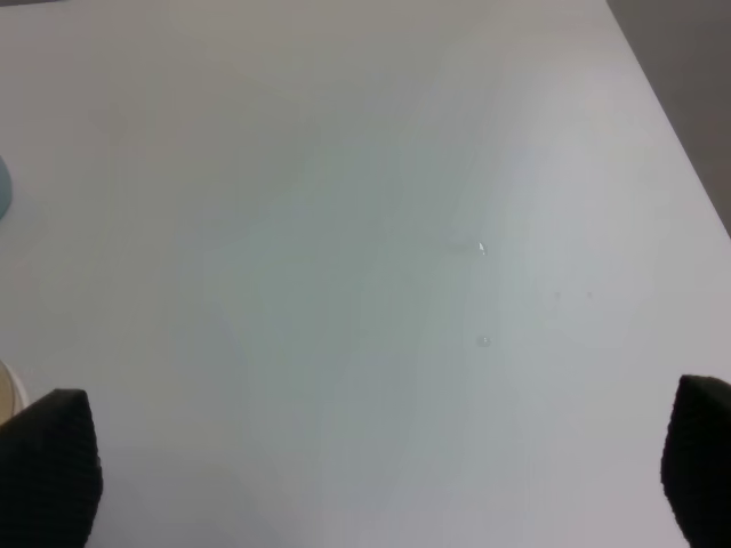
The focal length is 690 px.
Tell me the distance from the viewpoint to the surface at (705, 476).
roughly 11 cm

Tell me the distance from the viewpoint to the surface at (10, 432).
roughly 10 cm

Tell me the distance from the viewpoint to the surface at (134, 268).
roughly 41 cm

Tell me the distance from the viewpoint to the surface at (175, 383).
roughly 36 cm

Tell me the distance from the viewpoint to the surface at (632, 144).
roughly 51 cm

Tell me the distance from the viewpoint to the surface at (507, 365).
roughly 38 cm

